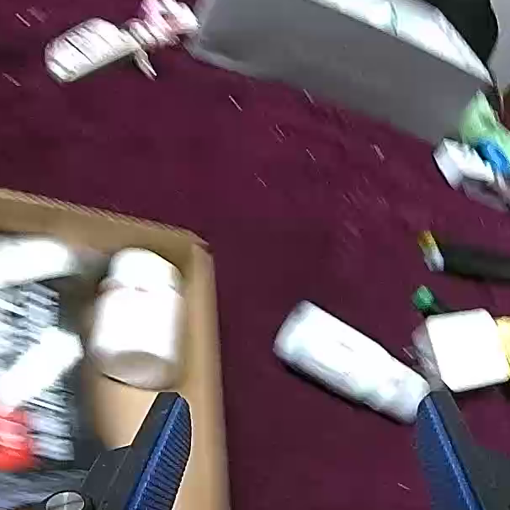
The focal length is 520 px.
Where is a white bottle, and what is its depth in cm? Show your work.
Position in the image: (326, 349)
Edge pixels: (336, 391), (368, 337)
Size in pixels = sqrt((368 - 336)**2 + (391 - 337)**2) = 63 px
Actual size ~ 3.3 cm
Depth = focal length * actual size / size in pixels = 520 * 3.3 / 63 = 27.2 cm
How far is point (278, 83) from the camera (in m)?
0.46
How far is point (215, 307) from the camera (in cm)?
27.9
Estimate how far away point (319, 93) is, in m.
0.47
